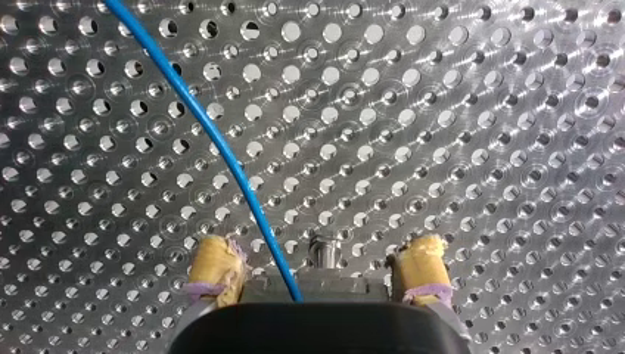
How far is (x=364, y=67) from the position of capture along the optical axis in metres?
0.220

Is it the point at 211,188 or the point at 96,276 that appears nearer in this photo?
the point at 211,188

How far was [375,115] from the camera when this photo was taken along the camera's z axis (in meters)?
0.229

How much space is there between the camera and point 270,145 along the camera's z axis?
0.238 meters

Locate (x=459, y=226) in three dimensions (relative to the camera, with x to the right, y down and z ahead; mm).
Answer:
(82, 21, 251)

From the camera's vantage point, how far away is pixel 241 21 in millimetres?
215

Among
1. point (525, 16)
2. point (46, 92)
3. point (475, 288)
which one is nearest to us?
point (525, 16)

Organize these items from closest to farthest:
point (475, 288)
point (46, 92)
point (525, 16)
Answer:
point (525, 16) → point (46, 92) → point (475, 288)

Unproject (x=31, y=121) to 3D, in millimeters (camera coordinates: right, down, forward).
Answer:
(-152, -36, 239)

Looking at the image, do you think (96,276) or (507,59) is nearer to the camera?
(507,59)

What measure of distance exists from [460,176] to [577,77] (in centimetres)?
7.2

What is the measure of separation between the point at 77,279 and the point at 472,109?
25.3 cm

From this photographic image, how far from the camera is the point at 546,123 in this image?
8.93 inches

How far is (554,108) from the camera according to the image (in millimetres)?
224

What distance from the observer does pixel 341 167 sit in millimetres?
242

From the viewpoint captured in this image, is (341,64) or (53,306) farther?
(53,306)

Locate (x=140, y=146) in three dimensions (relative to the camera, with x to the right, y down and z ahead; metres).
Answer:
(-0.095, -0.023, 0.244)

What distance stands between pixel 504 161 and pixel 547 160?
0.071 ft

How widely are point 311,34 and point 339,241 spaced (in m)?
0.115

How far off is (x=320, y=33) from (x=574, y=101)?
13.0 centimetres

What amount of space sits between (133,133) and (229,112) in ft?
0.177

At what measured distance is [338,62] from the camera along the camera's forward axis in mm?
220

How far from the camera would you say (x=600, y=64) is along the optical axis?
0.704 ft
